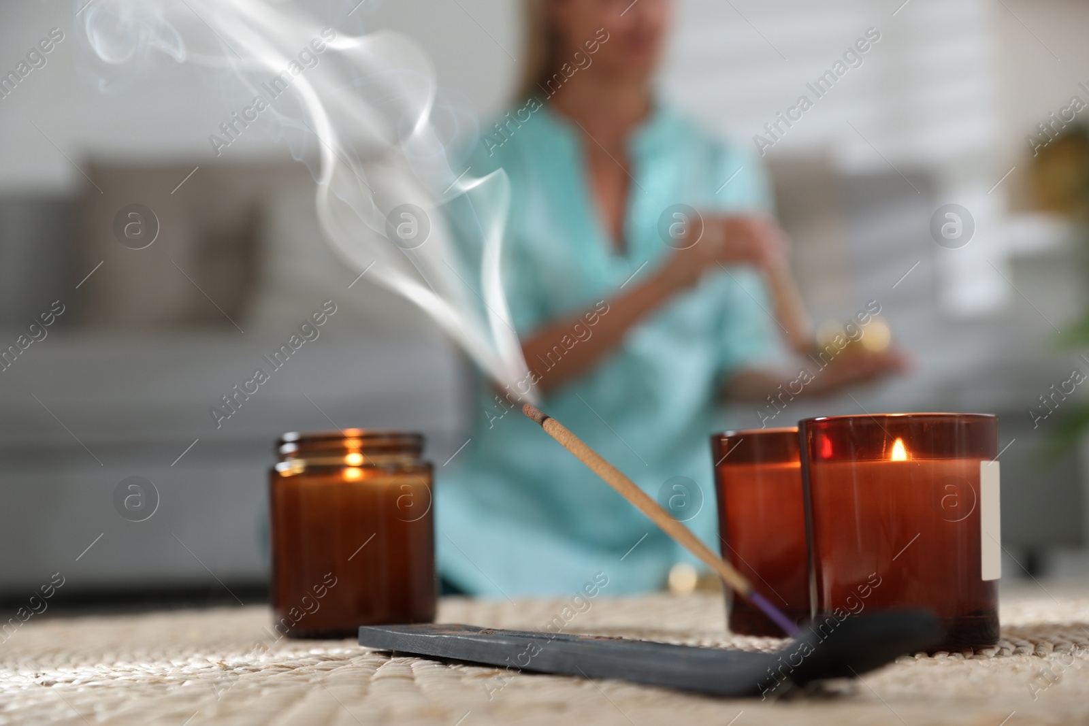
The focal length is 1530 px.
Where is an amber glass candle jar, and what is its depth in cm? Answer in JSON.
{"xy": [906, 518], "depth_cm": 62.7}
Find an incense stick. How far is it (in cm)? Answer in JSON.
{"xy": [657, 515], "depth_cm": 64.0}
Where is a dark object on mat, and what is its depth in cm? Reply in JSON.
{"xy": [669, 658], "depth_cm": 55.6}
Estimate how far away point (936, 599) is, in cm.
62.7
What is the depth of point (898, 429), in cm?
62.9
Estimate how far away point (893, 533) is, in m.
0.628
